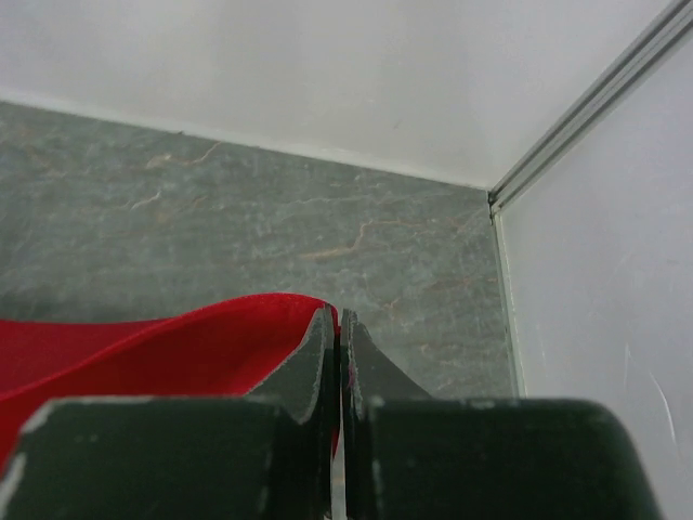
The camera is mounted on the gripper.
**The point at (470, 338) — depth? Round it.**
Approximately 57 centimetres.

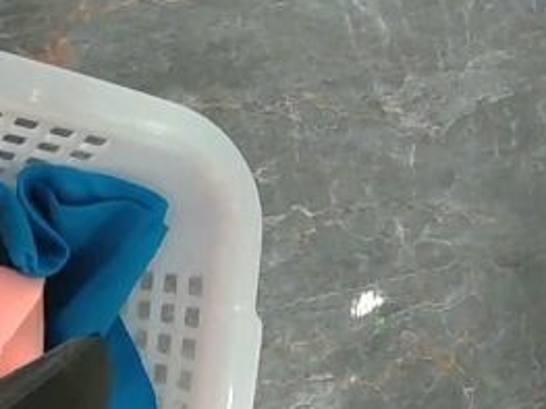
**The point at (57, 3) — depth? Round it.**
Approximately 35 centimetres.

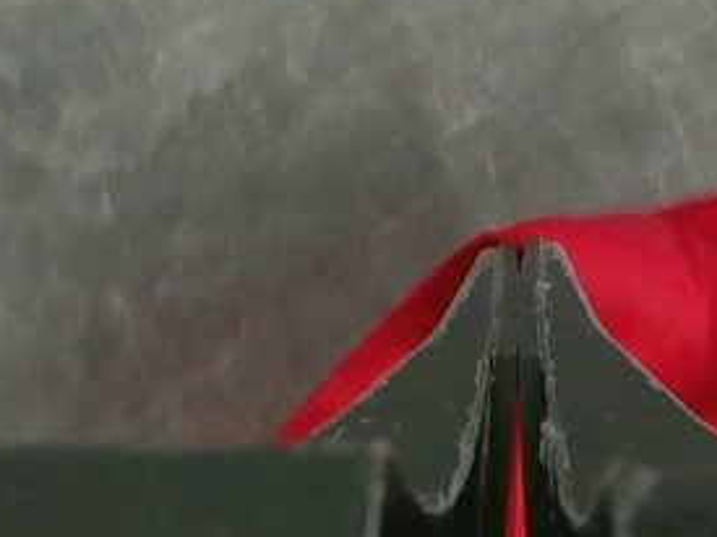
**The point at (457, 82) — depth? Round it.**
Approximately 52 centimetres.

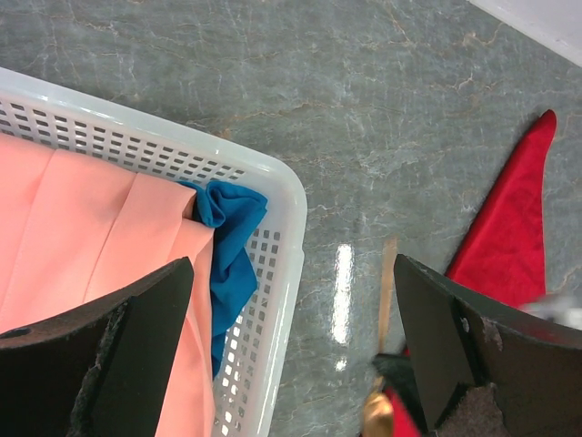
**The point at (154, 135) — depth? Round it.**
Approximately 22 centimetres.

